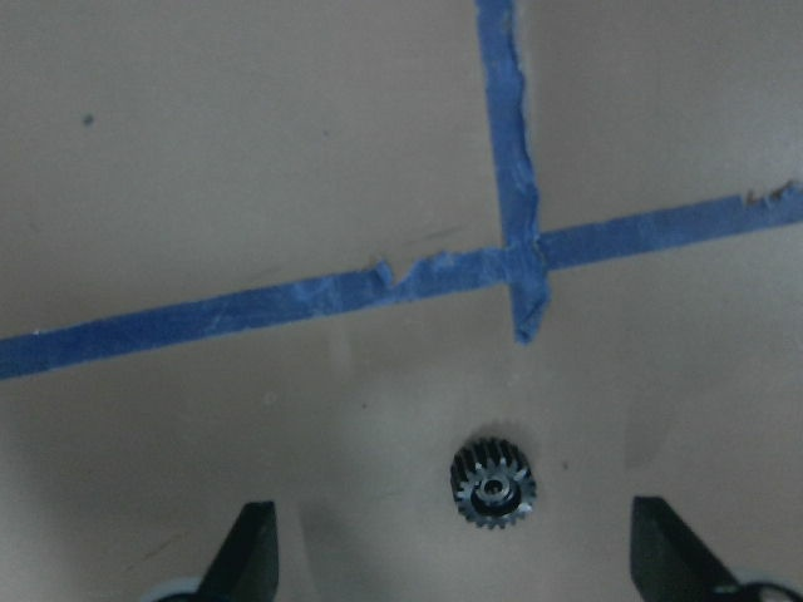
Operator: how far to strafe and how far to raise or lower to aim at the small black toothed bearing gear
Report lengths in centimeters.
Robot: 1.1 cm right / 1.2 cm up
